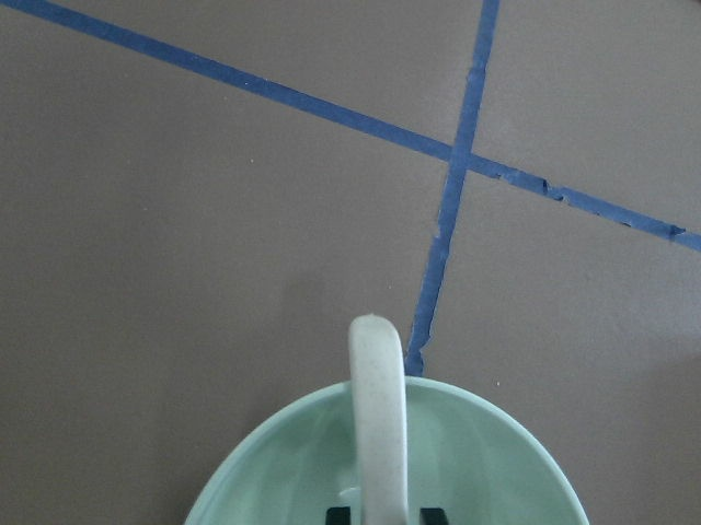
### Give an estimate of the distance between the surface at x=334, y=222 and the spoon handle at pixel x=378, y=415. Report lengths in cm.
11.0 cm

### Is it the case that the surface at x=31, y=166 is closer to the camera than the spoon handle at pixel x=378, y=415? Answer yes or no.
no

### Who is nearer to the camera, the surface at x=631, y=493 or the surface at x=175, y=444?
the surface at x=175, y=444

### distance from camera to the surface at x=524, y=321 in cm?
24.8 cm

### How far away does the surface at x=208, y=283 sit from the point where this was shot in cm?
22.3 cm

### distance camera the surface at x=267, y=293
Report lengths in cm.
22.7 cm

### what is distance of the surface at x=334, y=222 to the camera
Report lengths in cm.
24.3 cm

